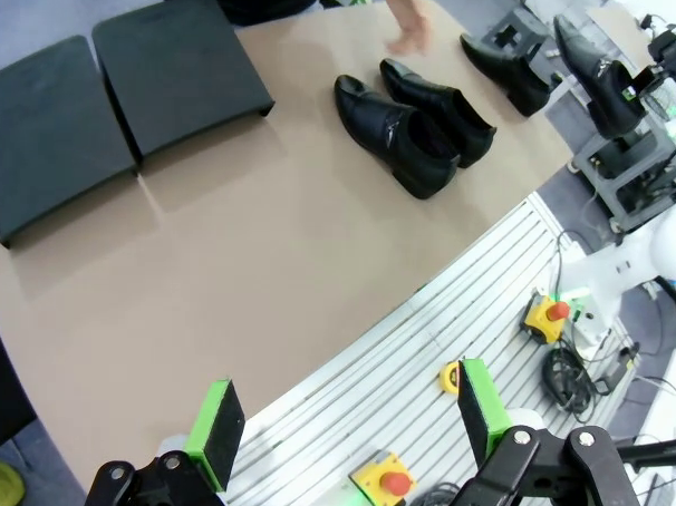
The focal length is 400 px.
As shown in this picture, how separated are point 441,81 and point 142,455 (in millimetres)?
876

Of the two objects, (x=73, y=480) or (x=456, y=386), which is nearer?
(x=456, y=386)

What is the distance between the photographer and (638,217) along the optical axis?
2069mm

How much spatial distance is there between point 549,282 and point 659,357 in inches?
82.36

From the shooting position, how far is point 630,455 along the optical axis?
444 millimetres

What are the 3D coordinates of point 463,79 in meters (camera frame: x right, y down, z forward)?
(0.289, -0.403, 0.852)

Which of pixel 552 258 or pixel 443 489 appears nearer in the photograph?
pixel 443 489

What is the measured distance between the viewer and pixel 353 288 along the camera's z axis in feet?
1.886

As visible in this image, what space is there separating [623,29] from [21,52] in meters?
3.187

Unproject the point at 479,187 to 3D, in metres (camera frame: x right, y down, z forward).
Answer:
(0.267, -0.125, 0.732)

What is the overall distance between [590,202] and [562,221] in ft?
1.296

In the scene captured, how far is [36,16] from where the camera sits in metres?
1.444

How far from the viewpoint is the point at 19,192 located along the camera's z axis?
396 millimetres

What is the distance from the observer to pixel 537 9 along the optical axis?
9.352ft

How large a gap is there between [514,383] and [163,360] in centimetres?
67.3

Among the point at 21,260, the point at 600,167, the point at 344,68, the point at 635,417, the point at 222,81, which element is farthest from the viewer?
the point at 600,167

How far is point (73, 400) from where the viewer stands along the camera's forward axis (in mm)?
399

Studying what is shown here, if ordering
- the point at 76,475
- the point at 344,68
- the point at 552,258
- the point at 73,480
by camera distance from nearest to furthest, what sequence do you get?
the point at 76,475
the point at 344,68
the point at 552,258
the point at 73,480

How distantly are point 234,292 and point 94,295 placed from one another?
18.9 centimetres

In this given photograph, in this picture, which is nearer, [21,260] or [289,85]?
[21,260]

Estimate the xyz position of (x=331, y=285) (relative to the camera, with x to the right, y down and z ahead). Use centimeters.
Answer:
(-0.9, 4.6, 56.6)

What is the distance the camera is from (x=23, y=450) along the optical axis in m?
0.997

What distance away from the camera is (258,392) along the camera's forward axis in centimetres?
48.1
